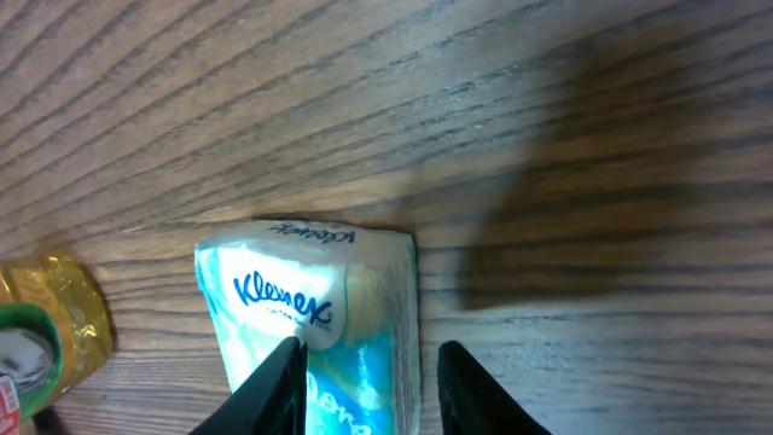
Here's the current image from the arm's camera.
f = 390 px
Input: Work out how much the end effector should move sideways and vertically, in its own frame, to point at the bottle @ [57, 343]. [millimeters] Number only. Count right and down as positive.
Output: -124, +34
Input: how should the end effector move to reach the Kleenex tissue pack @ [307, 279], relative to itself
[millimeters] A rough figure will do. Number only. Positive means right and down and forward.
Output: -17, -20, +4
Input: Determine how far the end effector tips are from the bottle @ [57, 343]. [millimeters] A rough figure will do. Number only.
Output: 135
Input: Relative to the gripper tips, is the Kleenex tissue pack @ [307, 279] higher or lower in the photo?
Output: higher
